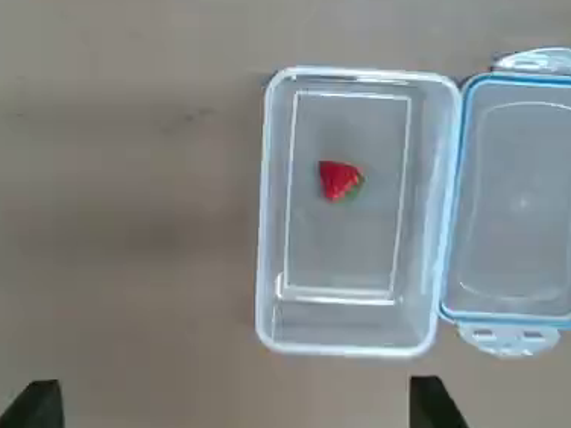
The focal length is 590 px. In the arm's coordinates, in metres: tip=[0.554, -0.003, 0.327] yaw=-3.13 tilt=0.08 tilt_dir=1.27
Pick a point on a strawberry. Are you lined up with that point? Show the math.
Strawberry: pixel (340, 181)
Where the gripper would land: (275, 163)
Error right in the picture ≈ 0.052 m
Error up in the picture ≈ -0.012 m
Picture right, in the arm's axes = (cos(yaw), sin(yaw)) = (cos(-3.13), sin(-3.13)) = (-1.000, -0.012)
Picture up, in the arm's axes = (-sin(yaw), cos(yaw)) = (0.012, -1.000)
Move = error right * picture right + error up * picture up = 0.052 * (-1.000, -0.012) + (-0.012) * (0.012, -1.000) = (-0.052, 0.011) m
New position = tip + move = (0.554, -0.003) + (-0.052, 0.011) = (0.502, 0.008) m
Length of the move = sqrt((-0.052)^2 + 0.011^2) = 0.053 m
Lined up (within 0.02 m)? 0.053 >= 0.02, so no
